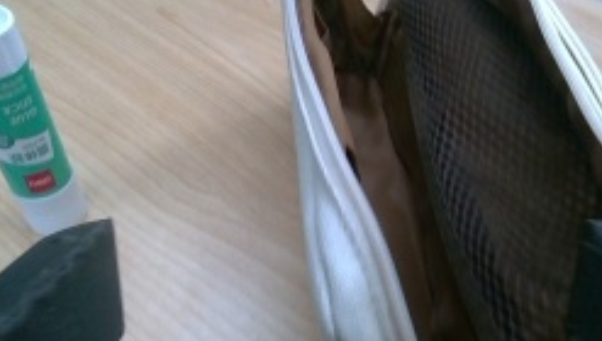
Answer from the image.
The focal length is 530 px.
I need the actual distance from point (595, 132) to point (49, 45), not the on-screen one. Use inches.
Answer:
12.4 inches
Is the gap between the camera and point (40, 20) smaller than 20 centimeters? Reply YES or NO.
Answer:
NO
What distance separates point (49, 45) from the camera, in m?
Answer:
0.332 meters
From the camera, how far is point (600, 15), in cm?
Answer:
39.5 centimeters
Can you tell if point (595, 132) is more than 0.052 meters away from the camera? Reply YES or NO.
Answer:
YES
